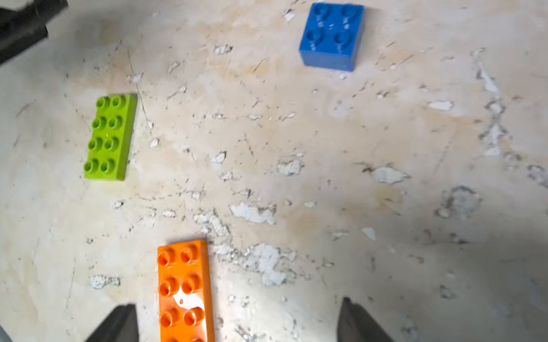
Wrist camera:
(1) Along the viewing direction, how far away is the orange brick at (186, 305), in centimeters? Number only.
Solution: 19.0
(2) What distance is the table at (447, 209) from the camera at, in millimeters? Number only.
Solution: 175
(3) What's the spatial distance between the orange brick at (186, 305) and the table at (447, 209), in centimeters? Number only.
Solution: 14.9
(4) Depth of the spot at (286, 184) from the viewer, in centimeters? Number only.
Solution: 19.6
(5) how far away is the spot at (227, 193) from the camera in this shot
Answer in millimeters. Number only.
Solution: 205
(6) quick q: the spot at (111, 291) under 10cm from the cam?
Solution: no
